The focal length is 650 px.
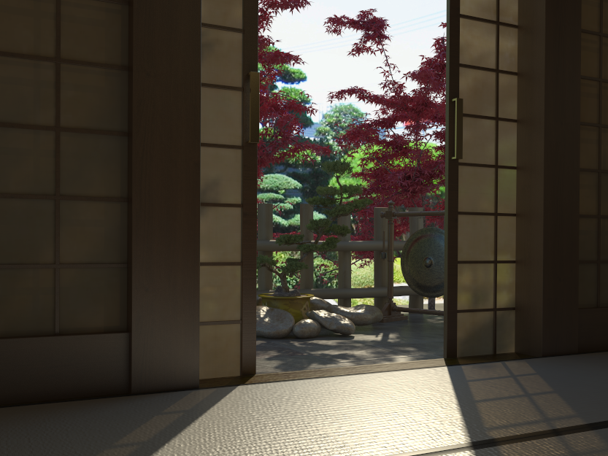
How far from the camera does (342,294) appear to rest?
5.83 m

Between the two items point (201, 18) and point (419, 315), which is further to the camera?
point (419, 315)

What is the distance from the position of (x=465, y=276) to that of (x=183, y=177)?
1.60 metres

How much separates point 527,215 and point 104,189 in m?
2.13

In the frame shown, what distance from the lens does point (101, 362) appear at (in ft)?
7.77

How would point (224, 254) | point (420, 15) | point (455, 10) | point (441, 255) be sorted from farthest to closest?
point (420, 15), point (441, 255), point (455, 10), point (224, 254)

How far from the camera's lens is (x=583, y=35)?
355 centimetres

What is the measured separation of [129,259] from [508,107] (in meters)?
2.16

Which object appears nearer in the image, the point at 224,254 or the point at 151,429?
the point at 151,429

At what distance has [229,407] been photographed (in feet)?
7.14

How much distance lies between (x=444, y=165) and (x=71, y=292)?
528cm

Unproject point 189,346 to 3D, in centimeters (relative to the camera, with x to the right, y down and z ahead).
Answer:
(-44, 45, 247)

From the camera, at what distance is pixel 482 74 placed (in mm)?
3383

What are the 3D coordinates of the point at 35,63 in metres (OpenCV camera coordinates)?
(-0.97, -0.59, 2.34)

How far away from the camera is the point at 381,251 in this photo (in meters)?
6.15

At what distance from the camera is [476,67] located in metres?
3.36

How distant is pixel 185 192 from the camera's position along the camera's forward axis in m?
2.48

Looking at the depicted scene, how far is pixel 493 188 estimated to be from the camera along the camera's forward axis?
11.2ft

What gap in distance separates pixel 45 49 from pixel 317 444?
1.68 metres

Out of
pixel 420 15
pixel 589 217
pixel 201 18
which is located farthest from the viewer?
pixel 420 15

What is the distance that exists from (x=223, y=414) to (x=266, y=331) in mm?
2407

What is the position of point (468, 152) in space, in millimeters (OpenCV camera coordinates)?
(840, -387, 3335)

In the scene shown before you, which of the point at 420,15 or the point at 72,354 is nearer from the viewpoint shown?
the point at 72,354
